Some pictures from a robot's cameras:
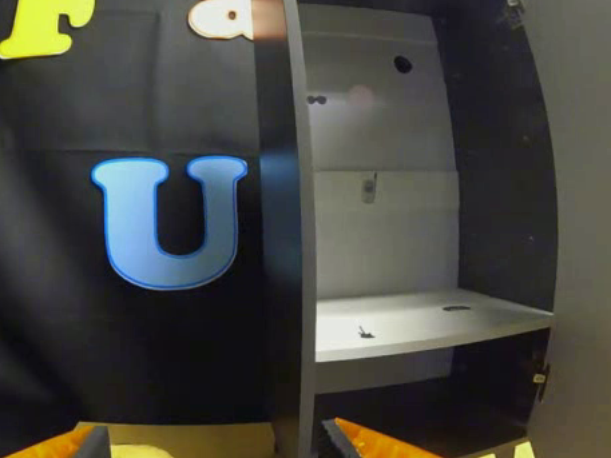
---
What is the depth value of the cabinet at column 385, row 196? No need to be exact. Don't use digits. seventy-five centimetres
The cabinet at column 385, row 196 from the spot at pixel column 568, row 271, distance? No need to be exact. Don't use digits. thirty-six centimetres
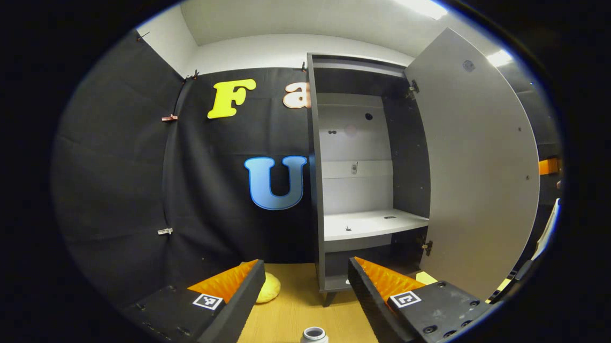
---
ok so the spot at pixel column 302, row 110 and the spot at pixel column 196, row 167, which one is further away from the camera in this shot the spot at pixel column 302, row 110
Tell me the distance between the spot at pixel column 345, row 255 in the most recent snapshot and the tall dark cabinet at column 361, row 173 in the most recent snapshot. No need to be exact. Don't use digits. forty centimetres
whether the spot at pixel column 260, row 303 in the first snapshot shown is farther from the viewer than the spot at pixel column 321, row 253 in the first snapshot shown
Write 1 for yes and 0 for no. 1
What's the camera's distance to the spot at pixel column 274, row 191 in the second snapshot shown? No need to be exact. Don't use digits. eighty-six centimetres
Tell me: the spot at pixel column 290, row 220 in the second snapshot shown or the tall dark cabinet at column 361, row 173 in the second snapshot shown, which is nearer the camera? the tall dark cabinet at column 361, row 173 in the second snapshot shown
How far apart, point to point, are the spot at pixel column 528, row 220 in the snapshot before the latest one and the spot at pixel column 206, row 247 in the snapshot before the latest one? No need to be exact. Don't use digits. sixty-one centimetres
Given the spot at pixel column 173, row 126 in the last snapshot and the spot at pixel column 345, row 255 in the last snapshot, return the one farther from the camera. the spot at pixel column 173, row 126 in the last snapshot
